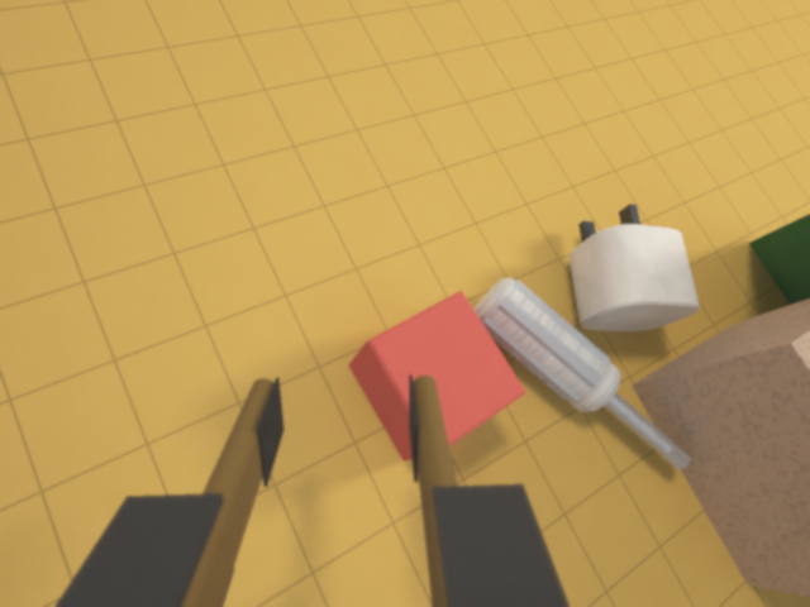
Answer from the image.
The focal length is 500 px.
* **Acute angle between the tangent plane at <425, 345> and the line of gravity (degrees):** 90
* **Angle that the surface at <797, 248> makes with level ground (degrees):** 59
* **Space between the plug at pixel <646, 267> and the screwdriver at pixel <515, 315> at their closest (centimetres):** 1.0
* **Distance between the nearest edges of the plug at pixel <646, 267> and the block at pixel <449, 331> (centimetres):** 6.2
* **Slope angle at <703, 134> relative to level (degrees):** 0
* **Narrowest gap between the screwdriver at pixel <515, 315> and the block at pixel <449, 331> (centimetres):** 1.4
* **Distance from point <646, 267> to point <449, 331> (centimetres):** 9.6
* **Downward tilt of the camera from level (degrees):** 65
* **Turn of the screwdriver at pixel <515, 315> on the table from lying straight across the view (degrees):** 38
